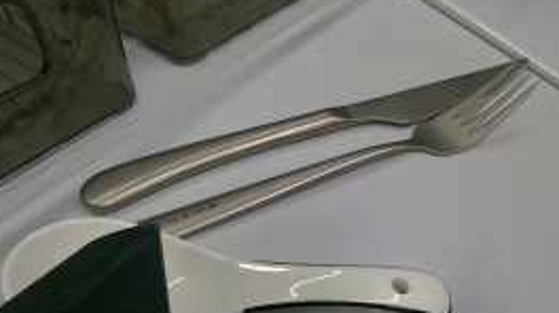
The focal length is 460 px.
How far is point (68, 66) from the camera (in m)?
0.17
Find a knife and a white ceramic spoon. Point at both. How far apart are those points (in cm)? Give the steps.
Knife: pixel (119, 185), depth ≈ 17.6 cm
White ceramic spoon: pixel (223, 288), depth ≈ 15.0 cm
Offset in the image plane ≈ 5.9 cm
Depth offset = 17.6 - 15.0 = 2.6 cm
Straight-line distance = √(offset in the image plane² + depth offset²) = √(5.9² + 2.6²) = 6.4 cm
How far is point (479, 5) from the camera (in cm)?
31.0
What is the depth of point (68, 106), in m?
0.18
